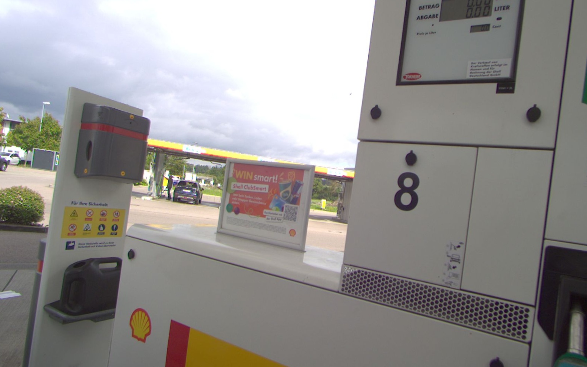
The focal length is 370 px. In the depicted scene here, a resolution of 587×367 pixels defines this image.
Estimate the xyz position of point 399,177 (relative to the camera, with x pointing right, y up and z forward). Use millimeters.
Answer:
(7832, 428, 26443)

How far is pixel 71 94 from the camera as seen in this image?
79.8 inches

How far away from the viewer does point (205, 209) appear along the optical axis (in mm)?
22873

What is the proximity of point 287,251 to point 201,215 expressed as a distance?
28.8 ft

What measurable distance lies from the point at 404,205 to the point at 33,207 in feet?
72.4

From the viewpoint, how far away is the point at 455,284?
28.6 ft

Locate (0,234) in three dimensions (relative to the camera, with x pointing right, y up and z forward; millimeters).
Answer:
(-5805, -984, 7538)

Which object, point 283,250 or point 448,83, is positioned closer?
point 448,83

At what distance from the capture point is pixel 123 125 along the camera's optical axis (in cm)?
202

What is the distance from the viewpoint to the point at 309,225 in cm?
2219

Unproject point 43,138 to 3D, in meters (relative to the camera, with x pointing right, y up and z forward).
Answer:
(-30.85, 5.37, 47.25)

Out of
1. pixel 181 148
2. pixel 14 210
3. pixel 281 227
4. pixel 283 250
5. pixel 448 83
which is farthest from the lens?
pixel 181 148

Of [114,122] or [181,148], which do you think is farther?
[181,148]

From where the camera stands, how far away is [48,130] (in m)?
50.2

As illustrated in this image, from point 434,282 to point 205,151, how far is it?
1859 centimetres

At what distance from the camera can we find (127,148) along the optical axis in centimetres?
207

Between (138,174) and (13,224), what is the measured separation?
8202mm

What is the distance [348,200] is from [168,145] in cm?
1373

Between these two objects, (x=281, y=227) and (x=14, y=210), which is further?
(x=281, y=227)

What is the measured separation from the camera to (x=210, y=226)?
49.0 ft

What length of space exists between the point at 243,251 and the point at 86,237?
11.4 ft

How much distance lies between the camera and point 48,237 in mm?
7823

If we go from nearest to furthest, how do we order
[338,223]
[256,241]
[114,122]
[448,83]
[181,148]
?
1. [448,83]
2. [114,122]
3. [256,241]
4. [181,148]
5. [338,223]
